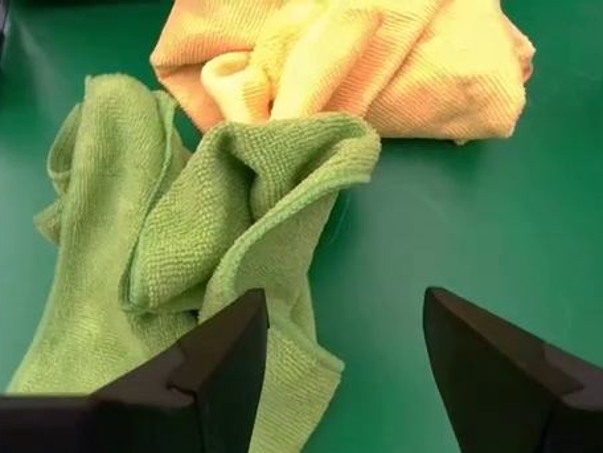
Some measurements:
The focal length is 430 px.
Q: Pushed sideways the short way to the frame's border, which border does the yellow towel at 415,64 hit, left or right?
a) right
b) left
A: a
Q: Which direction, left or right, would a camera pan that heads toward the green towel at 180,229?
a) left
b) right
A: a
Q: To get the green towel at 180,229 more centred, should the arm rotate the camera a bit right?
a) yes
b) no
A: b
